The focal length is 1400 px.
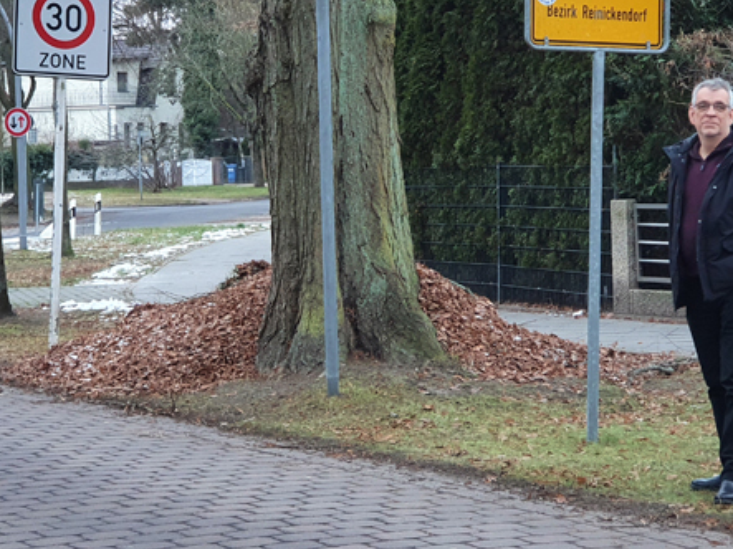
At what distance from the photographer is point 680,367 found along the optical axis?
11.3 m

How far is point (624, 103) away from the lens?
15918mm

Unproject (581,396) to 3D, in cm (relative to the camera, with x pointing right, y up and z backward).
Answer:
(153, -86, -994)

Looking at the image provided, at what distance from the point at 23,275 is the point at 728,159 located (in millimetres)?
20382

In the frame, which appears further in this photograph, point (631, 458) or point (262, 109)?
point (262, 109)

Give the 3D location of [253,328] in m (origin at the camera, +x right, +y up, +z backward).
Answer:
(-0.93, -0.44, -11.69)

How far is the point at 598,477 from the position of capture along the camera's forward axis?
7196 millimetres

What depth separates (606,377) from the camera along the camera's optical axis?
10.8m

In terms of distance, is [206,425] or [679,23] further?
[679,23]

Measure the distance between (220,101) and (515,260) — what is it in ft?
165

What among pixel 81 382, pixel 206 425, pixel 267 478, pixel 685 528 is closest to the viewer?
pixel 685 528

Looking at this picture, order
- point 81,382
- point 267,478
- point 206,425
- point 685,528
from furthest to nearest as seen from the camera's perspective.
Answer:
point 81,382
point 206,425
point 267,478
point 685,528

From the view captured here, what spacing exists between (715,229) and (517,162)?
1174cm

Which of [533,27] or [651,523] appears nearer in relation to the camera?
[651,523]

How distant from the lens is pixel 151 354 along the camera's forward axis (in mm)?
11824

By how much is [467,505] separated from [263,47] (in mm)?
4930

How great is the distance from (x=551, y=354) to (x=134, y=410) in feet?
11.3

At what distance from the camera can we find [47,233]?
34082mm

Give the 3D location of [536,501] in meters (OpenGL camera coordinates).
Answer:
(0.84, -1.12, -6.90)

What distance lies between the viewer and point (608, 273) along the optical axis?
54.5 ft

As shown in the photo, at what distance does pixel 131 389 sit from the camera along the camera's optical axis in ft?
36.2

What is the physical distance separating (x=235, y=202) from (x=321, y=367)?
51292 millimetres

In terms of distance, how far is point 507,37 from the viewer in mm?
18597
